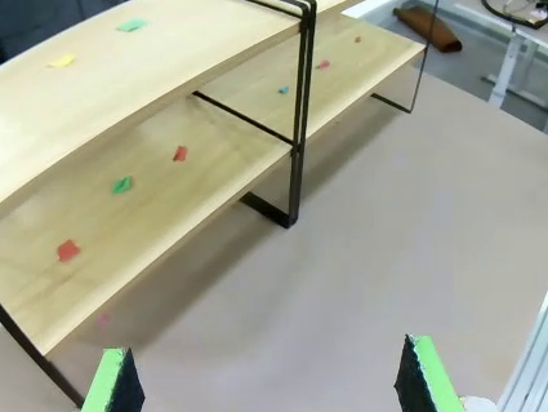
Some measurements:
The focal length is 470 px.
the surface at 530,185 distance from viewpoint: 82 cm
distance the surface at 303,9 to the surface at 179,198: 25 cm
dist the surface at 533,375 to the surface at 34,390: 79 cm
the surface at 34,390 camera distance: 52 cm
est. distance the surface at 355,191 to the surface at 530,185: 36 cm
